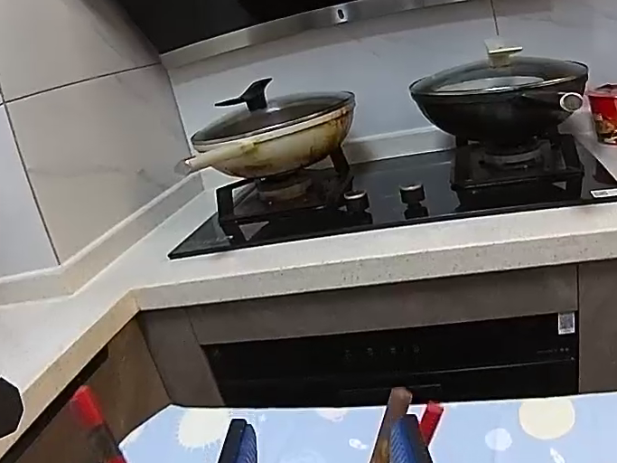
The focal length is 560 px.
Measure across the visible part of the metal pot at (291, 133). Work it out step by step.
Real span ≈ 24.0 cm
Edges: (215, 122), (341, 142)
Span in the image = sqrt((341 - 215)^2 + (142 - 122)^2) = 128 px
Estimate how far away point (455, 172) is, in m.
0.98
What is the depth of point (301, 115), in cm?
95.3
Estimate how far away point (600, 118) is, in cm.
100.7
